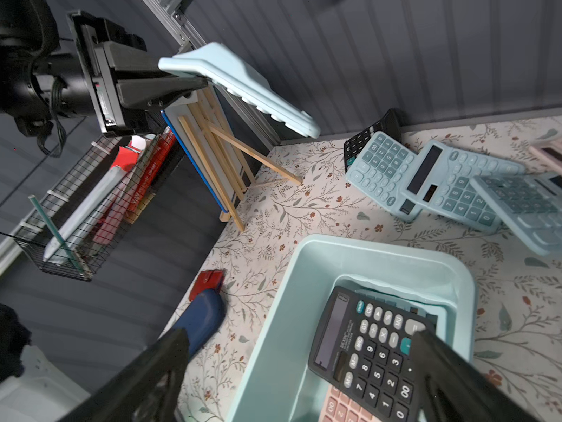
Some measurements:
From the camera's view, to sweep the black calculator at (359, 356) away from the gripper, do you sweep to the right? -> Yes
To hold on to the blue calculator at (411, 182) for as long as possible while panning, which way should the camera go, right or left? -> Right
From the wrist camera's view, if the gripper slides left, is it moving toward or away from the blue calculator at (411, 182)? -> Away from
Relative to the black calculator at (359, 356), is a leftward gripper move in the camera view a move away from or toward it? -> Away from
